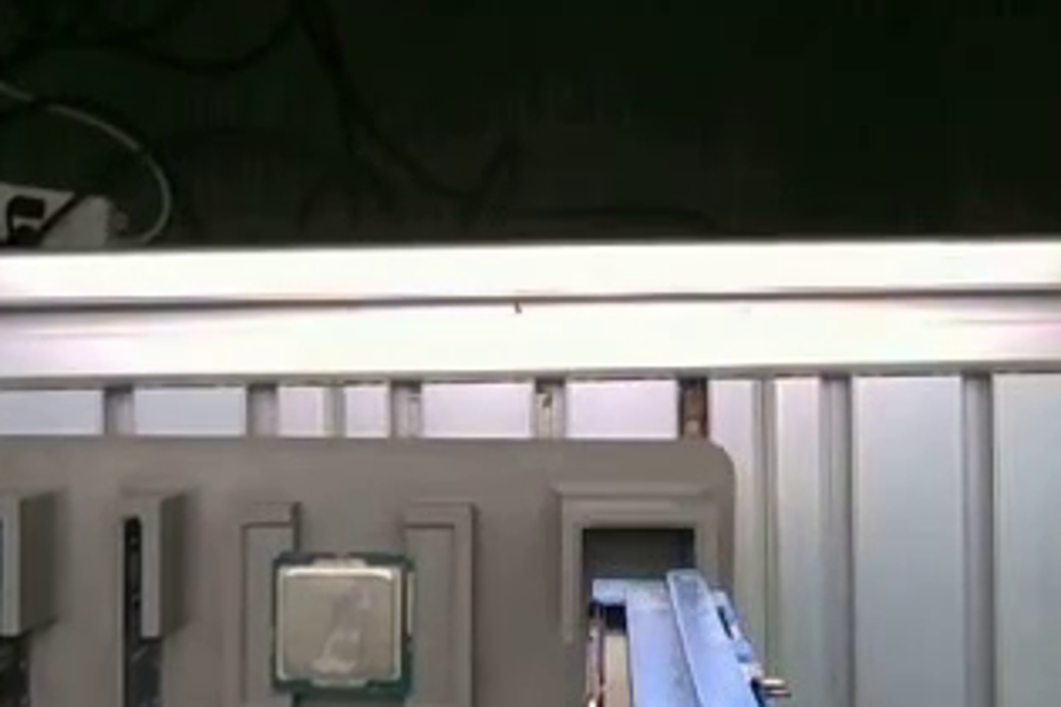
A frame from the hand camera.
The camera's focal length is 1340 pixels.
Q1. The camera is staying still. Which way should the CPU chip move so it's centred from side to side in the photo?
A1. Right

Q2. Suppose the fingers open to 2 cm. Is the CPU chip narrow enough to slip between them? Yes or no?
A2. No

